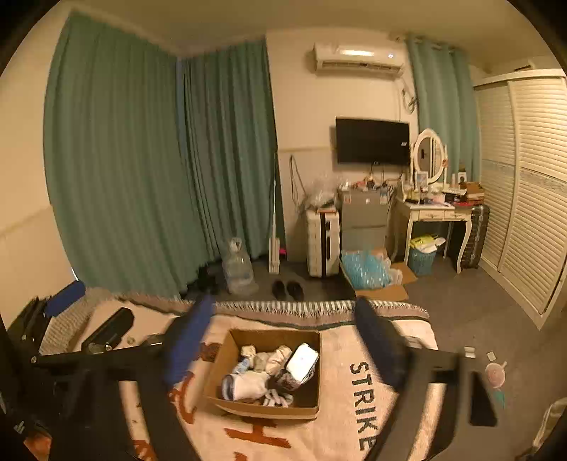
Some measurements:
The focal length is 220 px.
Between the surface at column 107, row 259 and the surface at column 415, row 235, the nearer to the camera turns out to be the surface at column 107, row 259.
distance from the surface at column 173, row 275 to the surface at column 107, row 259 is roughly 0.78 metres
As the crow flies, the surface at column 457, row 183 to the surface at column 415, row 235 is 0.75 metres.
The camera is separated from the surface at column 347, row 117 by 1.67 metres.
